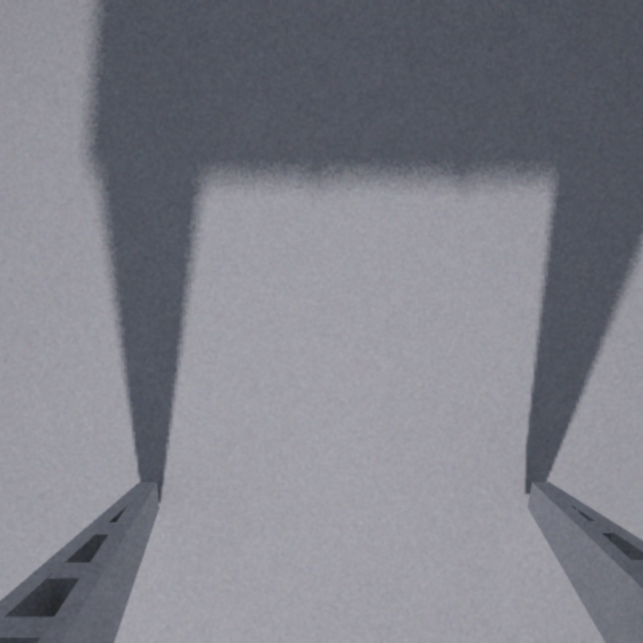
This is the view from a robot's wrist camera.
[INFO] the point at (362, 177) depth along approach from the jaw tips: 3 centimetres
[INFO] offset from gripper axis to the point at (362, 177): 1 centimetre right, 7 centimetres up
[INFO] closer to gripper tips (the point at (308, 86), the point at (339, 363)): the point at (339, 363)
